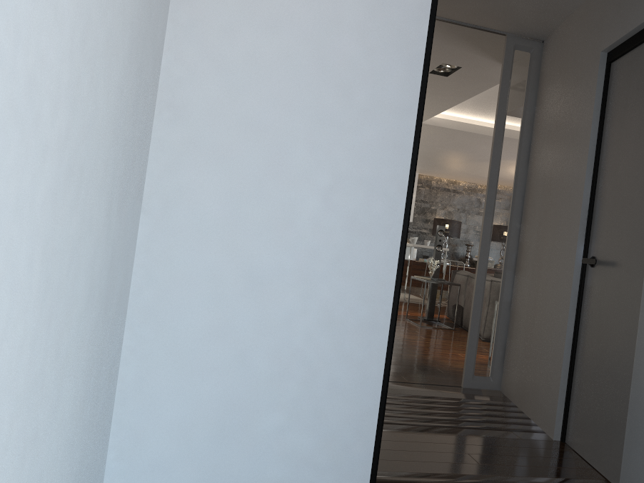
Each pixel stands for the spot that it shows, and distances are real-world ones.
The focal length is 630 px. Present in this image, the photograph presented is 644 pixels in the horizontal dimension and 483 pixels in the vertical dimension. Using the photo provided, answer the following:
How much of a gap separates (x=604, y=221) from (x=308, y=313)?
1.90 meters

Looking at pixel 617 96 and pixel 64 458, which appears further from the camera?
pixel 617 96

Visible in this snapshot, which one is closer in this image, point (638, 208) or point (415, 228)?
point (638, 208)

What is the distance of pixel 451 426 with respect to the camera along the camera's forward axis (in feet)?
10.9

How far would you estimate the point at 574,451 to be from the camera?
3097mm

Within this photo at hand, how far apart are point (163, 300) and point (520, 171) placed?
3184 mm

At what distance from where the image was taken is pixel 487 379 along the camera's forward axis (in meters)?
4.35

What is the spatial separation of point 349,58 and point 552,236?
2245 mm

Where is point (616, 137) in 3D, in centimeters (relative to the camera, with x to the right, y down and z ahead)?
(148, -52, 304)

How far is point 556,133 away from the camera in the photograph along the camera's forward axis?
381cm

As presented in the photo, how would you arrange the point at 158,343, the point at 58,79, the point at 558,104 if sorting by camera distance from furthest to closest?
1. the point at 558,104
2. the point at 158,343
3. the point at 58,79

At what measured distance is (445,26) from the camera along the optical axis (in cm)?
435

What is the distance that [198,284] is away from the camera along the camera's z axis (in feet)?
6.07

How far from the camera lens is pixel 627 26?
295cm

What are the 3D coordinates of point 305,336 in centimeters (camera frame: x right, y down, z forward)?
(-5, 29, 190)

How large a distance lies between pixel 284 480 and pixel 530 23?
340 centimetres

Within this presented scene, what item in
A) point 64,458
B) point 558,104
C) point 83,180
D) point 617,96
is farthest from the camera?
point 558,104

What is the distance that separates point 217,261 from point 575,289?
7.13 feet

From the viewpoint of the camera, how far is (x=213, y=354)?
186 cm

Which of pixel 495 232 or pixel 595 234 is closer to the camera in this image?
pixel 595 234

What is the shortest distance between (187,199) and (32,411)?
38.8 inches

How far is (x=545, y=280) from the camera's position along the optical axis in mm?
3690

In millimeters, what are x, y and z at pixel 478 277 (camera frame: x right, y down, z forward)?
(1087, 252, 4307)
